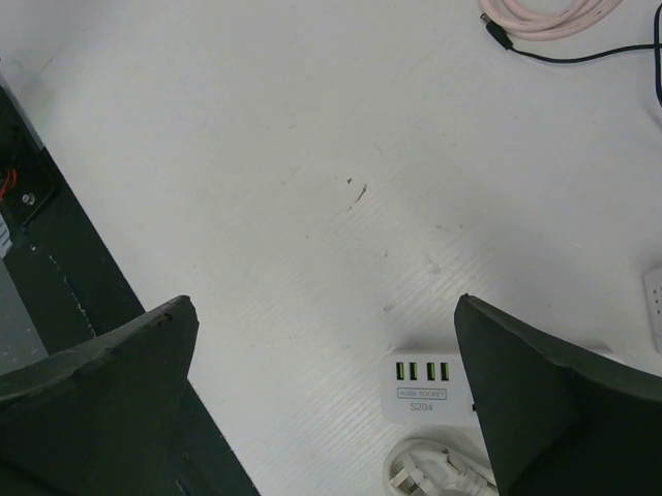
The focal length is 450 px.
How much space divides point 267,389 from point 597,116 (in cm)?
33.5

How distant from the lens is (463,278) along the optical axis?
1.112ft

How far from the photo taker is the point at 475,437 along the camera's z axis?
317mm

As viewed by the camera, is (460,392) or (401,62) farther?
(401,62)

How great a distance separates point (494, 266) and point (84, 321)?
15.90 inches

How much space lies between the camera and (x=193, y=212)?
0.431 m

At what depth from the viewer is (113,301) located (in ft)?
1.479

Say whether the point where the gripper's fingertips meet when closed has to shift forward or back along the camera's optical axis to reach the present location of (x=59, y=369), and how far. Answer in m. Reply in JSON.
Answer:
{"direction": "back", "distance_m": 0.065}

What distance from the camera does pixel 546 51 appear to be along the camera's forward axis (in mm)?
340

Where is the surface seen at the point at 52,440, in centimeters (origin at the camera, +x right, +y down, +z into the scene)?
(-4.6, 3.2, 7.3)

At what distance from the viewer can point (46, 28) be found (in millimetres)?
544

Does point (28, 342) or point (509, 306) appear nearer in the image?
point (509, 306)

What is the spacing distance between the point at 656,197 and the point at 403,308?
19.1 cm

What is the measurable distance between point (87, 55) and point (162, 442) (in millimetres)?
533

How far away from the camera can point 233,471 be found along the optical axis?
1.255ft

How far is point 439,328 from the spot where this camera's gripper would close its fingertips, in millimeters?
213

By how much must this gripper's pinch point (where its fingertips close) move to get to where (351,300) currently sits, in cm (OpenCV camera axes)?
(1.8, 2.4, 21.8)

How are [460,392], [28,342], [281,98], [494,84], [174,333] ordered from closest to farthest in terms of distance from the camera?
1. [174,333]
2. [460,392]
3. [494,84]
4. [281,98]
5. [28,342]

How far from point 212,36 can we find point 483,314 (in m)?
0.434

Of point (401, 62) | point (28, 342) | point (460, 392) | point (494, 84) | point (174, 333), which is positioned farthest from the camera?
point (28, 342)

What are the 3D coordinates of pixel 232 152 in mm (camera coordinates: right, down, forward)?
(-94, -91, 425)

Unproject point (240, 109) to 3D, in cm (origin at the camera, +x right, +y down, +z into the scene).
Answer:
(-8.7, -13.3, 42.9)

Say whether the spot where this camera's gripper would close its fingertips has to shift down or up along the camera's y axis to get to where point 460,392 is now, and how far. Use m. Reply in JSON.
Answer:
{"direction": "down", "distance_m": 0.080}

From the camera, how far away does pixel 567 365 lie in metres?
0.085

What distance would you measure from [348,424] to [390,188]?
193 millimetres

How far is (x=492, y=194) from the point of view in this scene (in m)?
0.340

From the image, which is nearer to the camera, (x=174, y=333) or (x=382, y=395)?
(x=174, y=333)
